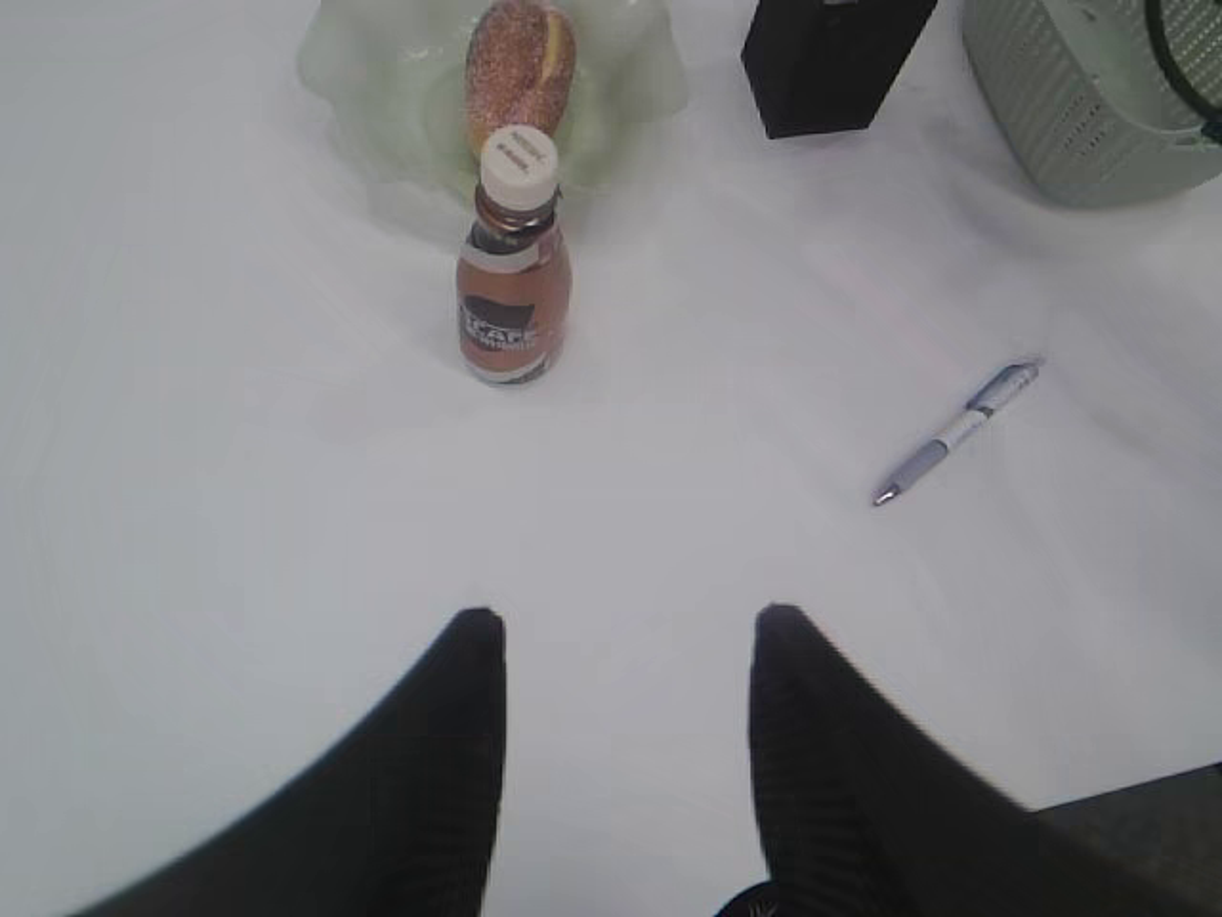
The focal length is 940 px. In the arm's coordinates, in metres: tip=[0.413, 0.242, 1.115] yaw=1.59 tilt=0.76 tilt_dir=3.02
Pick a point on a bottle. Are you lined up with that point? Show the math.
Bottle: at (516, 277)
Going straight down, the gripper lands at: (516, 773)
Offset right in the image ≈ -0.013 m
Offset up in the image ≈ 0.208 m
Image right, in the arm's axes = (cos(yaw), sin(yaw)) = (cos(1.59), sin(1.59)) = (-0.019, 1.000)
Image up, in the arm's axes = (-sin(yaw), cos(yaw)) = (-1.000, -0.019)
Move = offset right × image right + offset up × image up = -0.013 × (-0.019, 1.000) + 0.208 × (-1.000, -0.019) = (-0.208, -0.017) m
Goal = tip + move = (0.413, 0.242) + (-0.208, -0.017) = (0.205, 0.225) m
Distance to move = √((-0.208)² + (-0.017)²) = 0.209 m
Lined up (within 0.02 m)? 0.209 ≥ 0.02, so no
